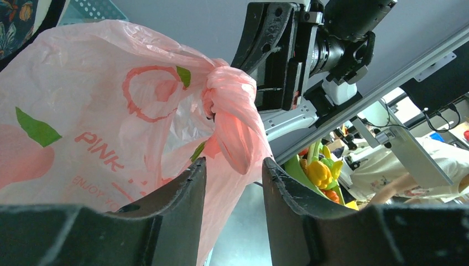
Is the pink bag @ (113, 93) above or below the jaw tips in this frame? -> above
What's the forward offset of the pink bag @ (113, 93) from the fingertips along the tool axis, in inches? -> 2.6
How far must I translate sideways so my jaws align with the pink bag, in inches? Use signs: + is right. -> -3.8
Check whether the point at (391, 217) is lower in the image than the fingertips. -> yes
